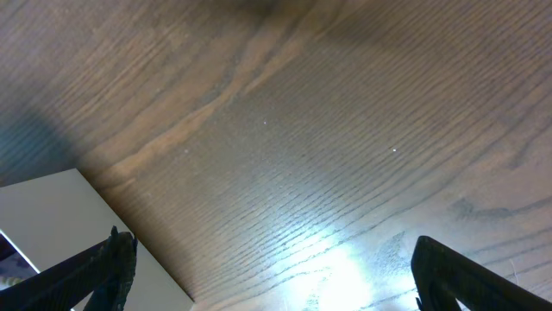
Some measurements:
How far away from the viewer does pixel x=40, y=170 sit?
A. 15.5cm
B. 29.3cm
B
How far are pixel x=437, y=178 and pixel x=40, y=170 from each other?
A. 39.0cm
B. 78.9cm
A
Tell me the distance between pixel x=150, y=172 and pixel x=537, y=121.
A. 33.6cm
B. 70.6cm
A
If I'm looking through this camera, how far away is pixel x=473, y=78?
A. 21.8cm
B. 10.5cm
A
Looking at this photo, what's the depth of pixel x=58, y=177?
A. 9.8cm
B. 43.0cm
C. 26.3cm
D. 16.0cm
C
